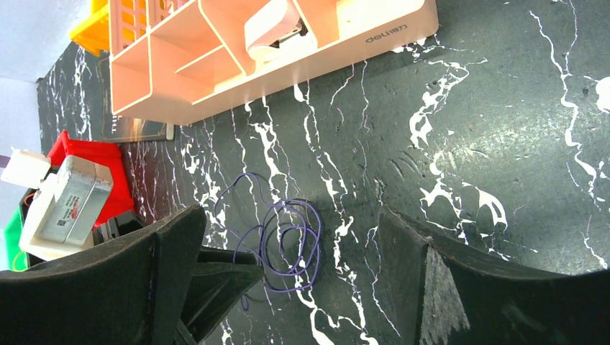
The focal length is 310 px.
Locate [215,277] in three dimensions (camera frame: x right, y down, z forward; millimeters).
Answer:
(-73, 82, 251)

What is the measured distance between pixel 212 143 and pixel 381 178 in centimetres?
21.8

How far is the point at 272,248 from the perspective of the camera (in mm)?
320

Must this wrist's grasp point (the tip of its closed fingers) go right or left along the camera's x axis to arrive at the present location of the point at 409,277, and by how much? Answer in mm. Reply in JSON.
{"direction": "right", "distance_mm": 44}

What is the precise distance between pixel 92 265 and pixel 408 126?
0.728 ft

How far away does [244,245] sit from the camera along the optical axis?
13.53 inches

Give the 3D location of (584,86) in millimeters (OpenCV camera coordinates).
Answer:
(165, -53, 183)

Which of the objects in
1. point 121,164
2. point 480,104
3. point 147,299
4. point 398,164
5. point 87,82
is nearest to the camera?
point 147,299

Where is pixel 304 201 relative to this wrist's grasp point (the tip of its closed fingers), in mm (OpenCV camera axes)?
(7, 7, 148)

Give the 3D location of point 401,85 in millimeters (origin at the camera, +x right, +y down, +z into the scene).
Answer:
(76, -72, 247)

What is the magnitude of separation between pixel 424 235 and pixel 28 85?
1056 millimetres

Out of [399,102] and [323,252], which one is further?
[323,252]

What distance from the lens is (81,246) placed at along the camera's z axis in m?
0.176

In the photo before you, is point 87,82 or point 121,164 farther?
point 87,82

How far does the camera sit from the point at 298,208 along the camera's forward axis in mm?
302

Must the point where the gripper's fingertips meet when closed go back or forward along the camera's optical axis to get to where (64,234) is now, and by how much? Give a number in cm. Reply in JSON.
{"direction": "forward", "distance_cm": 2.0}

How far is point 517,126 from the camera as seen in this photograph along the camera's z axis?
0.201 meters

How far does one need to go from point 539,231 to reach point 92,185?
26.7cm

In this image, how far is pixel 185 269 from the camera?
12.5 cm

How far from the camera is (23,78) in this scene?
775 millimetres

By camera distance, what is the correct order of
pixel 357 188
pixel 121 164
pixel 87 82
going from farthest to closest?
pixel 87 82 → pixel 121 164 → pixel 357 188

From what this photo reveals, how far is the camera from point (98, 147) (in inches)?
18.90

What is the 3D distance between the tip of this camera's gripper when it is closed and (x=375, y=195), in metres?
0.126

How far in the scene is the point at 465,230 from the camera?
0.218 m

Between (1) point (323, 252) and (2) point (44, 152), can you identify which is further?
(2) point (44, 152)

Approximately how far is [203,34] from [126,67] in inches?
4.80

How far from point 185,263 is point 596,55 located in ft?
0.815
